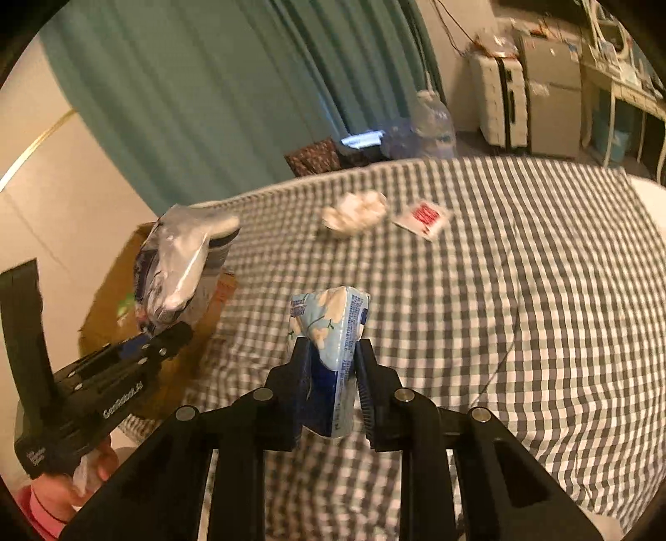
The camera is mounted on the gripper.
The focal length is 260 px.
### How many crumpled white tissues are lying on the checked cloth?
There is one crumpled white tissue on the cloth.

### Verify: the crumpled white tissue at (354,212) has smaller depth from the camera than point (289,121). Reply YES or NO.
YES

### Which has the lower depth value, the red-and-white packet at (424,219) or the grey-and-white checked cloth at (520,312)? Tell me briefly.
It looks like the grey-and-white checked cloth is nearer.

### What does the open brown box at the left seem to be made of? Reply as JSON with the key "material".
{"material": "cardboard"}

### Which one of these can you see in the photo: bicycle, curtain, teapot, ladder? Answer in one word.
Curtain

### By how much does the camera's distance to point (393,77) exceed its distance to the small blue tissue pack at (333,325)? Tell me briefly.
Point (393,77) is 119.8 cm farther back.

### the depth at point (172,128)? Tell me briefly.
Roughly 66.4 cm.

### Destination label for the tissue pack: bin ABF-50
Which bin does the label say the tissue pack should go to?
The label says it should go to bin ABF-50.

